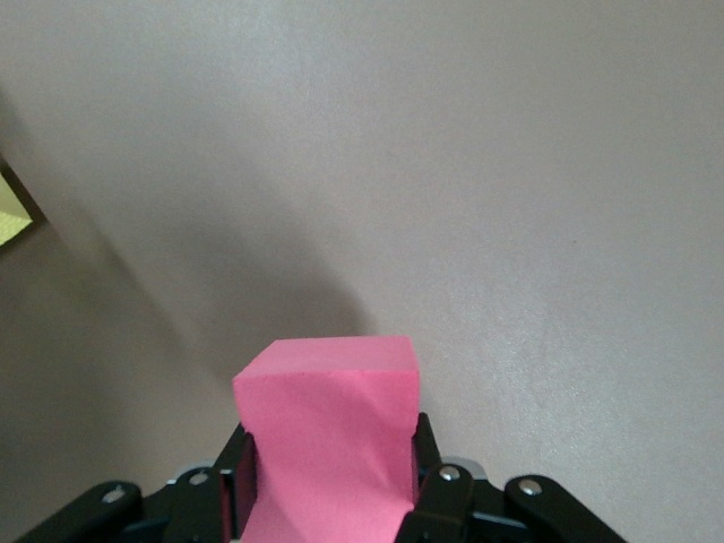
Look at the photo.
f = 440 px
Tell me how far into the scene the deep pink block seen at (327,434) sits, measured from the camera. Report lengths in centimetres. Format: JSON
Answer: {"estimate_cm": 14}
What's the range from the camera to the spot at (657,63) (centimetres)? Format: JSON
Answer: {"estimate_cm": 24}
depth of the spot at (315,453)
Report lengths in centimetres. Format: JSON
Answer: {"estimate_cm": 14}
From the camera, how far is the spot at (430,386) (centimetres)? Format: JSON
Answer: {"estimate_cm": 24}
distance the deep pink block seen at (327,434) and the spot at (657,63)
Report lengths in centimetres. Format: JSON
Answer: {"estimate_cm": 26}
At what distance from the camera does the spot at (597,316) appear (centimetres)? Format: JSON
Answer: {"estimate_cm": 24}
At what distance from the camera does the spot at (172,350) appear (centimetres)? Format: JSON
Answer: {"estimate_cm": 24}
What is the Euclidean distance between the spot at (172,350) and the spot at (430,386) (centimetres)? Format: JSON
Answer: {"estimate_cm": 14}
